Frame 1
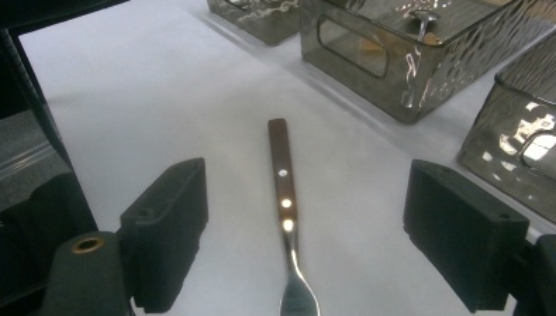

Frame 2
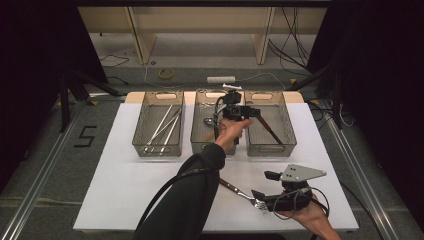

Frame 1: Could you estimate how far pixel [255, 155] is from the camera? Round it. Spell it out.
twenty-six centimetres
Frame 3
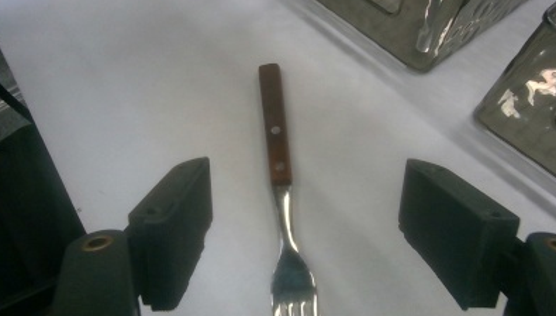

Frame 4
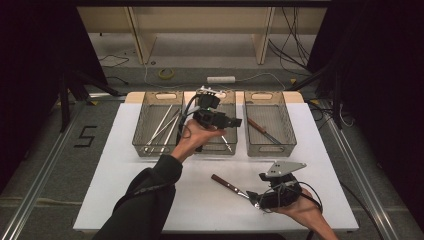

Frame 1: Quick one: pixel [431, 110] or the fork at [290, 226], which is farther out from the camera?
pixel [431, 110]
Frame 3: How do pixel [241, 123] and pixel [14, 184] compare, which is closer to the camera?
pixel [241, 123]
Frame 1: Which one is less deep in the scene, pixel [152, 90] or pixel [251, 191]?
pixel [251, 191]
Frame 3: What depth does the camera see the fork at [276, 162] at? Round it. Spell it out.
nineteen centimetres
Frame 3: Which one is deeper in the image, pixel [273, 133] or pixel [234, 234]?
pixel [273, 133]
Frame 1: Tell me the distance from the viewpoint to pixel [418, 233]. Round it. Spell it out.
nine centimetres
